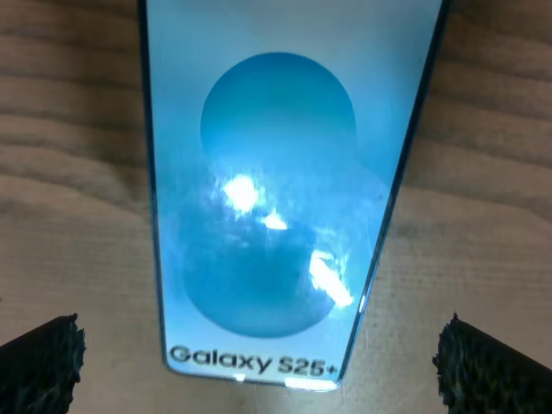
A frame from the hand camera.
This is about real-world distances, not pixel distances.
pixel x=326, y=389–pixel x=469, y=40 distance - 14.7 centimeters
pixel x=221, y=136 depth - 10.3 centimeters
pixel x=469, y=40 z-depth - 10.1 centimeters
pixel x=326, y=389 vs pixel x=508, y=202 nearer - pixel x=508, y=202
